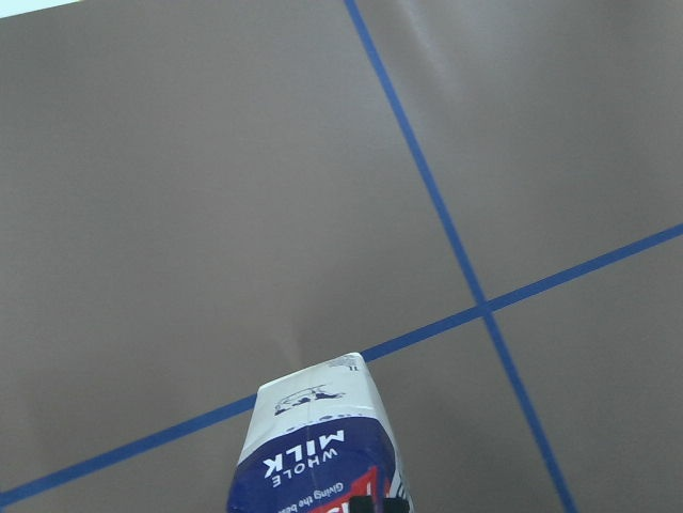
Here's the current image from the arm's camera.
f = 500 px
Prompt: what depth is the spot at (465, 397) at
Answer in cm.
Response: Approximately 41.0 cm

Prompt: I'd like the distance from the camera to the spot at (60, 199). Answer in cm.
Response: Approximately 40.9 cm

Prompt: what is distance of the spot at (172, 212) to the camera
Answer in cm.
Response: Approximately 41.8 cm

Prompt: Need the closer of the spot at (424, 26) and the spot at (673, 485) to the camera.
Response: The spot at (673, 485)

